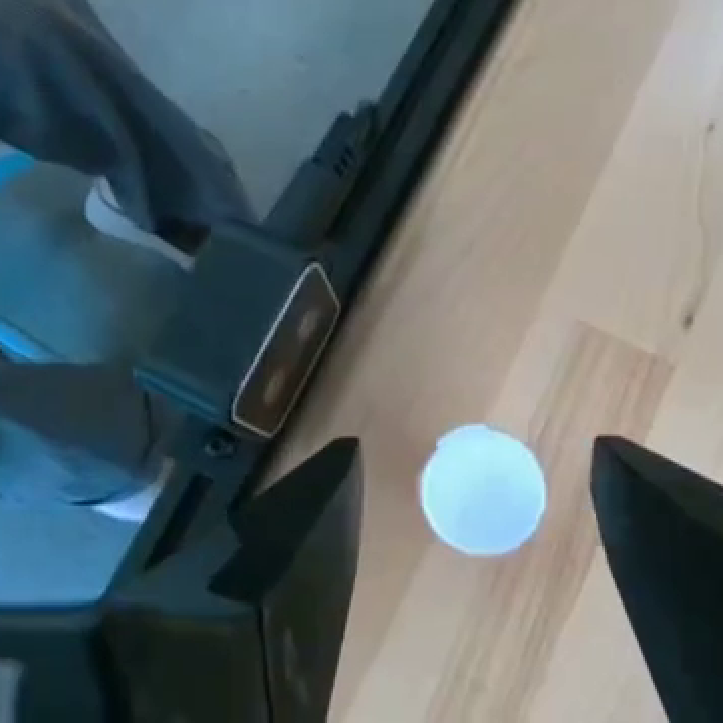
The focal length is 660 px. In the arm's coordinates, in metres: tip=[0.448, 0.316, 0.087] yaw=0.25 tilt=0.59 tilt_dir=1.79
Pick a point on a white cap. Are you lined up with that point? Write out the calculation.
White cap: pixel (485, 495)
Going straight down, the gripper lands at: (467, 481)
Gap right in the picture ≈ 0.003 m
Gap up in the picture ≈ -0.003 m
Picture right, in the arm's axes = (cos(yaw), sin(yaw)) = (cos(0.25), sin(0.25)) = (0.969, 0.247)
Picture up, in the arm's axes = (-sin(yaw), cos(yaw)) = (-0.247, 0.969)
Move = gap right · picture right + gap up · picture up = 0.003 · (0.969, 0.247) + (-0.003) · (-0.247, 0.969) = (0.004, -0.002) m
Target = tip + move = (0.448, 0.316) + (0.004, -0.002) = (0.452, 0.314) m
Distance to move = √(0.004² + (-0.002)²) = 0.004 m
Lined up (within 0.02 m)? 0.004 < 0.02, so yes
